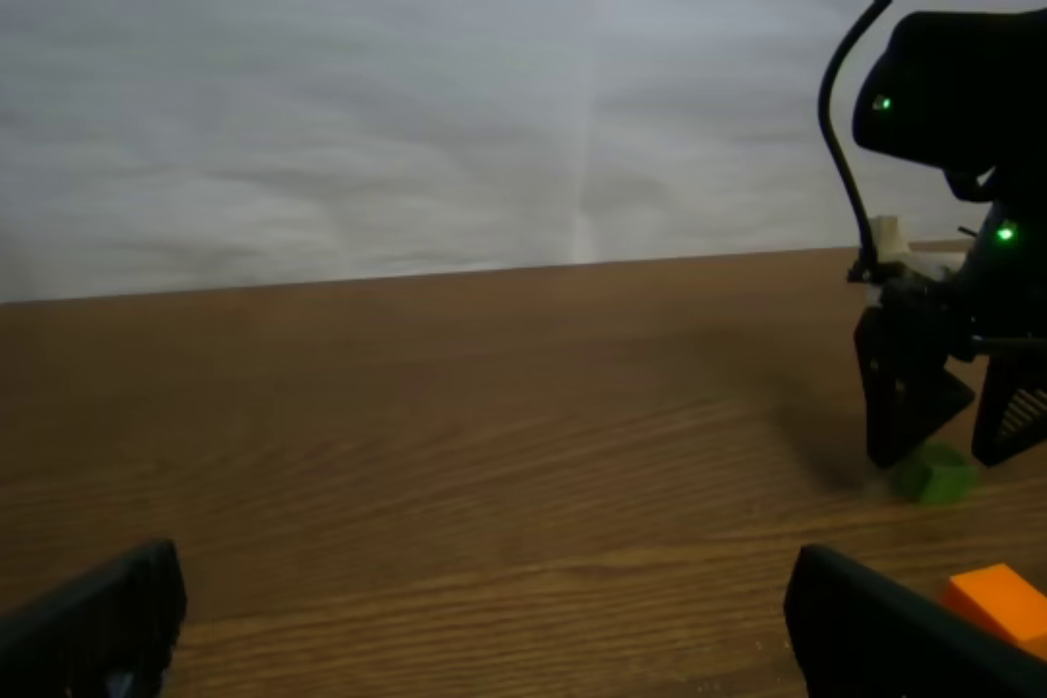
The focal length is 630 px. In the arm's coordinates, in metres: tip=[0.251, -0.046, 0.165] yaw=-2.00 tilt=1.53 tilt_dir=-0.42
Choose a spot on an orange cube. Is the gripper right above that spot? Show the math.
Orange cube: pixel (1015, 609)
Spot straight below the gripper: below the image
Error right in the image ≈ 0.186 m
Error up in the image ≈ 0.086 m
Image right, in the arm's axes = (cos(yaw), sin(yaw)) = (cos(-2.00), sin(-2.00)) = (-0.416, -0.909)
Image up, in the arm's axes = (-sin(yaw), cos(yaw)) = (0.909, -0.416)
Move = error right × image right + error up × image up = 0.186 × (-0.416, -0.909) + 0.086 × (0.909, -0.416) = (0.001, -0.205) m
New position = tip + move = (0.251, -0.046) + (0.001, -0.205) = (0.252, -0.251) m
Distance to move = √(0.001² + (-0.205)²) = 0.205 m
Lined up (within 0.02 m)? 0.205 ≥ 0.02, so no
